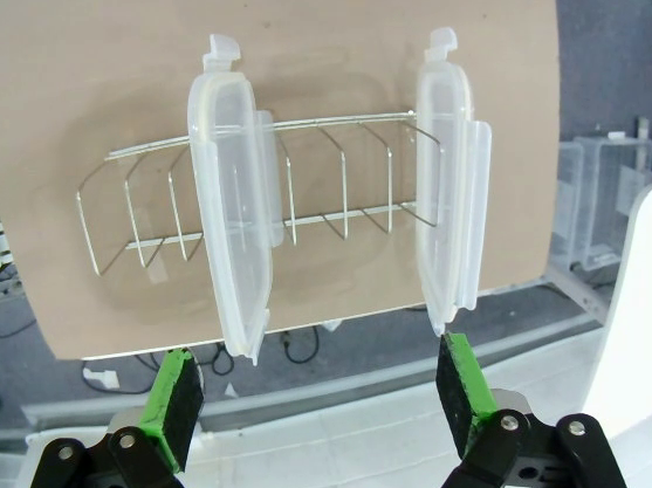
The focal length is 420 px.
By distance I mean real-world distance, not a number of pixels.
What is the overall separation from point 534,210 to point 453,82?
272mm

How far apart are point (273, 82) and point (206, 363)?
1353 millimetres

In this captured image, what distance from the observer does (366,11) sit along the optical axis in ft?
1.108

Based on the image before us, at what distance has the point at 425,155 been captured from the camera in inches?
14.91

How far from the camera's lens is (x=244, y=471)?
1.331m

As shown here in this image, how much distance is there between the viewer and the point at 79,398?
1449 millimetres

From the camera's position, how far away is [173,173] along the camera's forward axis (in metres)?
0.360

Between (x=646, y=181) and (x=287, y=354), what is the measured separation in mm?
1692

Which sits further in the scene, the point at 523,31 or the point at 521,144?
the point at 521,144

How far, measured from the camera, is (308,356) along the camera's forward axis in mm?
1584

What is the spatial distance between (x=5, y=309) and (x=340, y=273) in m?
1.489

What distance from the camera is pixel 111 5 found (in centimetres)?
29.2

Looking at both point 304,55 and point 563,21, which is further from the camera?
point 563,21

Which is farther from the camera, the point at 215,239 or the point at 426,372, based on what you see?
the point at 426,372

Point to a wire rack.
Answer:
(306,125)

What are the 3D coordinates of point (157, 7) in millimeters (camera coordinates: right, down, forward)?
(-143, -201, 302)

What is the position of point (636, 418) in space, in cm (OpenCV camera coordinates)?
(70.9, 39.2, 72.4)

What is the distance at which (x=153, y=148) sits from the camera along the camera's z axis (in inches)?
13.53
